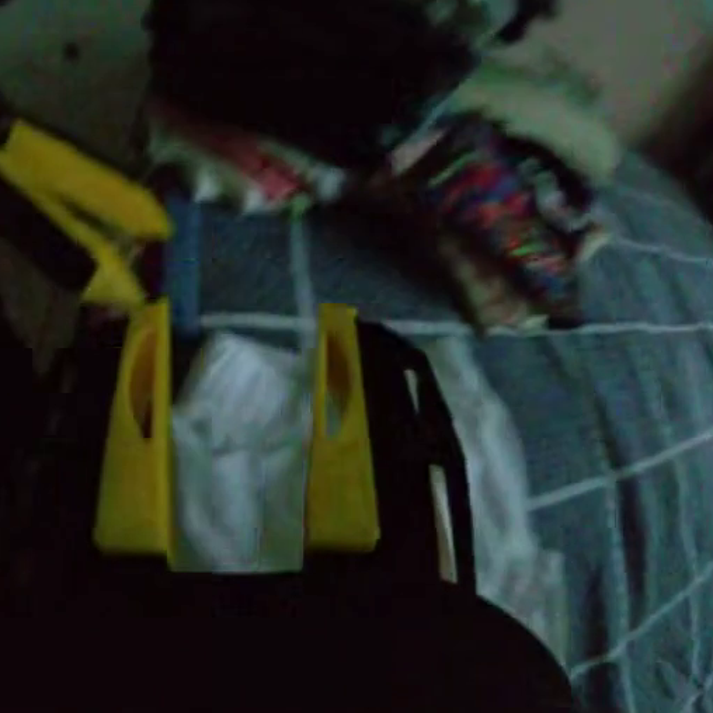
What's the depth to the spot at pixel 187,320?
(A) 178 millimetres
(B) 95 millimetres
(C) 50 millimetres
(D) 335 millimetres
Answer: D
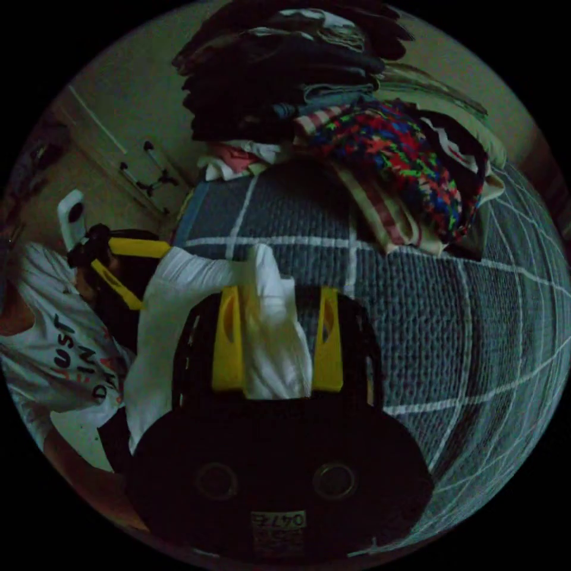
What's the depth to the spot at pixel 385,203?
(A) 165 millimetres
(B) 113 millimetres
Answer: A
